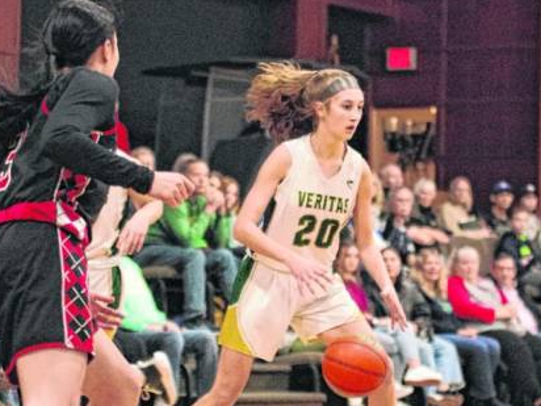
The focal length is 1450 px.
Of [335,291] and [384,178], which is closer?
[335,291]

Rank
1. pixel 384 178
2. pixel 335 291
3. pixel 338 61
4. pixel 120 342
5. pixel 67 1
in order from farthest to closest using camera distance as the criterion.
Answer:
pixel 338 61
pixel 384 178
pixel 120 342
pixel 335 291
pixel 67 1

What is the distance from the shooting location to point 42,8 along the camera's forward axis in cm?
1341

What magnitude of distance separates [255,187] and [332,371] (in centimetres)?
76

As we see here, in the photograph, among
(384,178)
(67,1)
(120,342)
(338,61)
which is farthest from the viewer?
(338,61)

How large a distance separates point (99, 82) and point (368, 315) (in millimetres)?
6760

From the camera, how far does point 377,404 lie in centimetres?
536

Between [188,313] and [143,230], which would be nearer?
[143,230]

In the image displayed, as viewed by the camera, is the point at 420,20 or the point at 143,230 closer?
the point at 143,230

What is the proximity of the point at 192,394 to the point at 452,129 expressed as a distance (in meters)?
8.15

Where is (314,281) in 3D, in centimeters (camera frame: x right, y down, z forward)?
(14, 26, 474)

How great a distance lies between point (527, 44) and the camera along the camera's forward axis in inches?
651

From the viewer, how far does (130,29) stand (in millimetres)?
14267

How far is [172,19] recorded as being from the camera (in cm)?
1459

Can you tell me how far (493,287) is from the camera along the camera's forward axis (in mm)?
11374

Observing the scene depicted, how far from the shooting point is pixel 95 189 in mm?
3768

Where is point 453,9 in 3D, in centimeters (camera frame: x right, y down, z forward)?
(213, -224, 1678)

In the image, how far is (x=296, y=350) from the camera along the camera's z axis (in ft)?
33.3

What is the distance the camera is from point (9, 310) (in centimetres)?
352

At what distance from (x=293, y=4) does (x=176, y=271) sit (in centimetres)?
624

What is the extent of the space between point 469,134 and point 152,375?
346 inches

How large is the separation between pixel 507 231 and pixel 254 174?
2281 mm

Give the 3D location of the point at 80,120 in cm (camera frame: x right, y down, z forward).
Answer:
(-46, -20, 351)
